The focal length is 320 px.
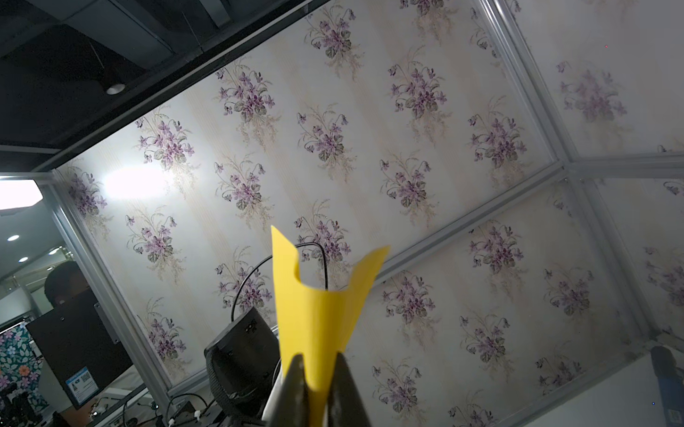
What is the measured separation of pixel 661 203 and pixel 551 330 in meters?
0.337

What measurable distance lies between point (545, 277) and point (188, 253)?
0.827 m

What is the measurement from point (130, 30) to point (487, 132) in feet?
9.864

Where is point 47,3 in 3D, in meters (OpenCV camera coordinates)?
(-1.881, -1.251, 1.756)

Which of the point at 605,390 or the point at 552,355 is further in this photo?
the point at 552,355

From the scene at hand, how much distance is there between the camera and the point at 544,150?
2.484 feet

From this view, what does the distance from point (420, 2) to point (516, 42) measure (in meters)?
0.220

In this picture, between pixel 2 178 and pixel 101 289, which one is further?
pixel 101 289

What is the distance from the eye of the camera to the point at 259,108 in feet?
2.253

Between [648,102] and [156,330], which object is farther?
[156,330]

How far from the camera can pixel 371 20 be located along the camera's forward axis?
68.7 cm

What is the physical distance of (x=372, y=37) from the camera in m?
0.693

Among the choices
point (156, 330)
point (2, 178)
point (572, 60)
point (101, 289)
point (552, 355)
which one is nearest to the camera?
point (2, 178)

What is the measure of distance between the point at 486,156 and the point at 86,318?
103.6 centimetres

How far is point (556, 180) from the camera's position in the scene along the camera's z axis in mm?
752

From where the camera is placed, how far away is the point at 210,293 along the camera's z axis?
28.67 inches

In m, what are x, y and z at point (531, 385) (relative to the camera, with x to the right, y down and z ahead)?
(0.433, 0.370, 0.818)

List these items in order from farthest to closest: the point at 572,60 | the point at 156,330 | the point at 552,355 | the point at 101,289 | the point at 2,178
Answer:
the point at 552,355
the point at 156,330
the point at 101,289
the point at 572,60
the point at 2,178

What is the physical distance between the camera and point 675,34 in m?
0.473

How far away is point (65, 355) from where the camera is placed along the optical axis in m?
0.723

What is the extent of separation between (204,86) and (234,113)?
0.087 m

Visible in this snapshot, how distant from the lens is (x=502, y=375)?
0.812 meters

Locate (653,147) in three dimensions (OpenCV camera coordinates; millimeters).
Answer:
(520, -108, 584)
